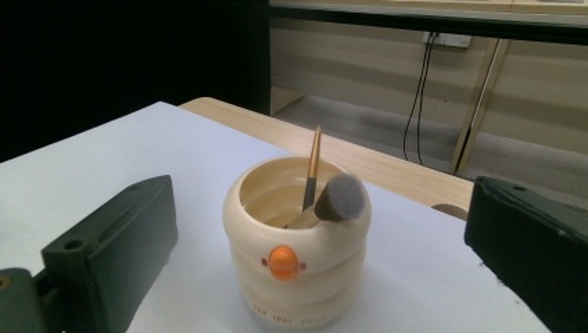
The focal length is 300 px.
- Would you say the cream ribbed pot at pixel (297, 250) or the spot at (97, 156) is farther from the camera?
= spot at (97, 156)
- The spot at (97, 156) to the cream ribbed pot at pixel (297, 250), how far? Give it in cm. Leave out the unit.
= 39.6
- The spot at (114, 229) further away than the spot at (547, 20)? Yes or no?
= no
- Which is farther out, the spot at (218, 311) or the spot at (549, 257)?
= spot at (218, 311)
